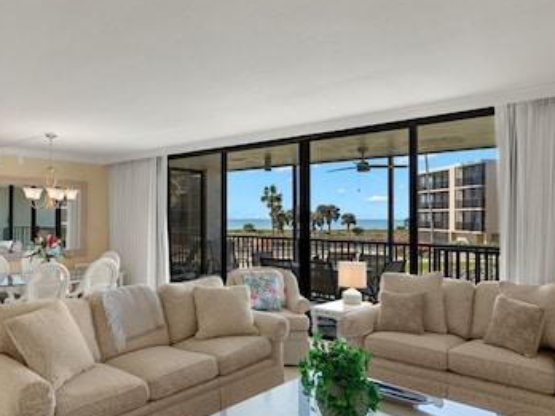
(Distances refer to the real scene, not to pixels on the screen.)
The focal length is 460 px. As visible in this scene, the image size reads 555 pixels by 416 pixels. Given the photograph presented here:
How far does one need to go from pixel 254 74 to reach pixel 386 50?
0.87m

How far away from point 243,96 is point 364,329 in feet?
6.99

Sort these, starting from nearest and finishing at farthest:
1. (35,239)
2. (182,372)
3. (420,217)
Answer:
1. (182,372)
2. (420,217)
3. (35,239)

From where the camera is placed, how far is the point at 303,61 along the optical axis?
3.03 m

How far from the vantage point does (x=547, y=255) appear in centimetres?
396

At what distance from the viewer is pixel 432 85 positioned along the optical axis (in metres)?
3.76

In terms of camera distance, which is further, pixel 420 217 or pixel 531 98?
pixel 420 217

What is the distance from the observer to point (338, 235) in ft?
19.0

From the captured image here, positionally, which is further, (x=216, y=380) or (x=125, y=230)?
(x=125, y=230)

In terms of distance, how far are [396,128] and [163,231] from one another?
11.4ft

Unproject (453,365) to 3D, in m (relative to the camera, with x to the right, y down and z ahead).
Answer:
(1.16, 1.08, 3.36)

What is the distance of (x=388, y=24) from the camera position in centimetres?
254

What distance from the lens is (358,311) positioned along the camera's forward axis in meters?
3.87

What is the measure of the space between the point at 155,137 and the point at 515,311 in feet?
13.3

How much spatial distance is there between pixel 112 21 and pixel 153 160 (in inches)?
174

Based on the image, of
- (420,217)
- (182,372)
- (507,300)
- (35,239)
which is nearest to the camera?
(182,372)

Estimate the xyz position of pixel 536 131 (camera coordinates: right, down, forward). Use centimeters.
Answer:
(197, -60, 403)

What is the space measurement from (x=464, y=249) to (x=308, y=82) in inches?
102

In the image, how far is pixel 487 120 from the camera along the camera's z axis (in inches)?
187

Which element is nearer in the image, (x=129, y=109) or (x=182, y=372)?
(x=182, y=372)

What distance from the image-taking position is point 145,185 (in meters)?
6.61

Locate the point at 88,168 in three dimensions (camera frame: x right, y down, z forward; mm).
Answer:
(-3076, -650, 6969)

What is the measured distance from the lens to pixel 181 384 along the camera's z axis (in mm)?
2752
